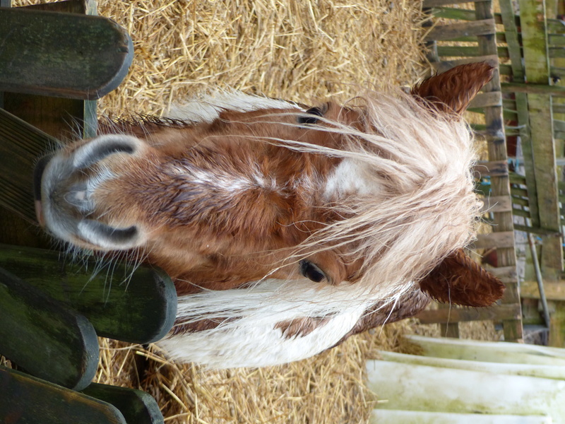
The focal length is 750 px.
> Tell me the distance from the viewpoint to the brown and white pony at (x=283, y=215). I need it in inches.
Approximately 31.5 in.
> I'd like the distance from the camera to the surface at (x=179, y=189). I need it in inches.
I'd estimate 28.1 in.
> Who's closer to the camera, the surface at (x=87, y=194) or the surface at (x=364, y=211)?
The surface at (x=87, y=194) is closer to the camera.
